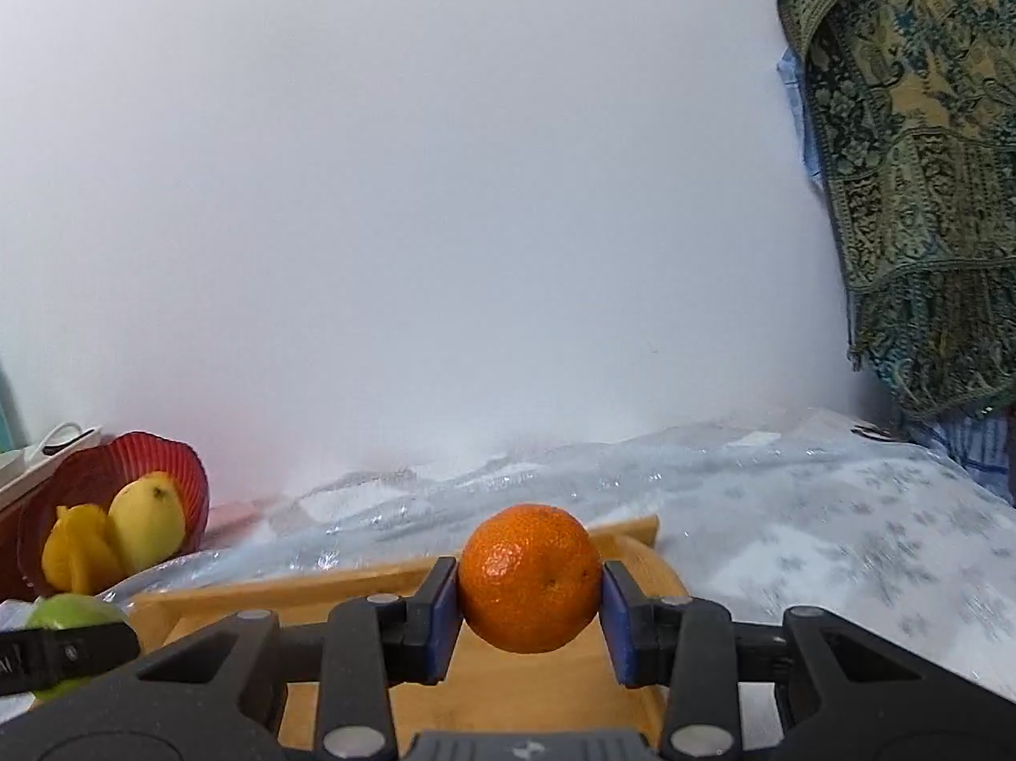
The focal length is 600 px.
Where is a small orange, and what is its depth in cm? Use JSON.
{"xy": [531, 565], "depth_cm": 12.8}
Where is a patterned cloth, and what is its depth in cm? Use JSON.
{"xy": [970, 111], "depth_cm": 44.1}
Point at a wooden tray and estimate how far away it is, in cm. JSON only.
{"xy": [567, 687], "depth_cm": 25.5}
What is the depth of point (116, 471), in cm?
52.8
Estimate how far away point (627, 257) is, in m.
0.602
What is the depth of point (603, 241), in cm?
59.6
